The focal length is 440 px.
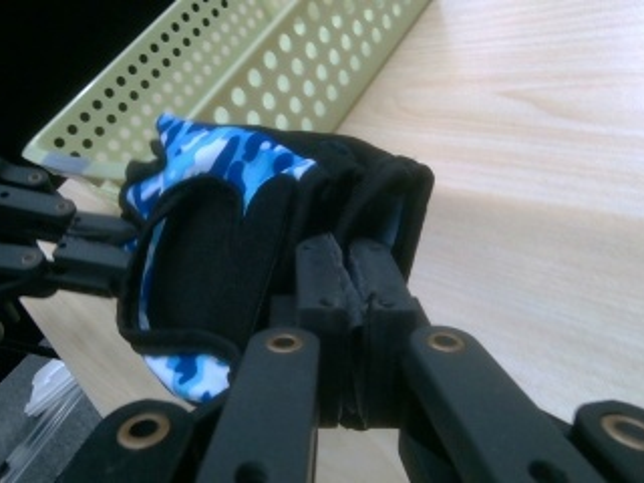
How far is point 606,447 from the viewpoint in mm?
52

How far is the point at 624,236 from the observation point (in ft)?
0.544

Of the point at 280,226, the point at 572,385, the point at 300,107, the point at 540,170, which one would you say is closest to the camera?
the point at 280,226

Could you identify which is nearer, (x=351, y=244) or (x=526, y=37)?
(x=351, y=244)

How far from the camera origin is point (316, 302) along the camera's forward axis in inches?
2.91

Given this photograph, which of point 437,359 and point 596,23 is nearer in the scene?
point 437,359

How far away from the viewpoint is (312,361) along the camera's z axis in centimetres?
6.3

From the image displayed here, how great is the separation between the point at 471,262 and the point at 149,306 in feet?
0.429

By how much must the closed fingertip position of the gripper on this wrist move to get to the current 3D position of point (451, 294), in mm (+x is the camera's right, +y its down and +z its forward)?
(50, 15, 69)

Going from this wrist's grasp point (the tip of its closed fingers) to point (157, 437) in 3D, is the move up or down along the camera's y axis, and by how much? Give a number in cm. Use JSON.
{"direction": "down", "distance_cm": 1.7}

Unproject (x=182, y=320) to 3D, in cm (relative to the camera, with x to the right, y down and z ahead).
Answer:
(-3.5, 2.0, 10.6)

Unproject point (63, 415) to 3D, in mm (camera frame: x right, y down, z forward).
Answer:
(-756, 509, 1229)

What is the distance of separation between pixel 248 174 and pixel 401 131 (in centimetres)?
17.0

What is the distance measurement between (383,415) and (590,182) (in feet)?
0.514

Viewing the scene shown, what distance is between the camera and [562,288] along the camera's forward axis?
0.537ft

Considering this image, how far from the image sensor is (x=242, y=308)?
9.5 centimetres

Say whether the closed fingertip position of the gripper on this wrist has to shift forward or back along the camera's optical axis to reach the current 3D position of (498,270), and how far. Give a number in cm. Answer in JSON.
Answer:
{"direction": "forward", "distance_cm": 6.7}

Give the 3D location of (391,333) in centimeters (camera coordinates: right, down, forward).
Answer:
(1.2, 1.5, 7.4)

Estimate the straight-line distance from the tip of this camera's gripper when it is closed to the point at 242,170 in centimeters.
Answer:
3.5

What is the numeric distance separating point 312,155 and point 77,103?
32.8 cm

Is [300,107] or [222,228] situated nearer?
[222,228]

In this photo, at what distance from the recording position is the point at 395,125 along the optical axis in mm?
268

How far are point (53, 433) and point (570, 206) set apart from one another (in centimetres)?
145.4

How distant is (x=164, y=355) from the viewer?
109mm

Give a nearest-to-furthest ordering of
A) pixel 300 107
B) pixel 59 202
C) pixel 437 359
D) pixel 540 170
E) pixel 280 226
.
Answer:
1. pixel 437 359
2. pixel 280 226
3. pixel 59 202
4. pixel 540 170
5. pixel 300 107

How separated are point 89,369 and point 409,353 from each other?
0.251 metres

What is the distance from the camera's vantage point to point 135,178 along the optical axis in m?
0.158
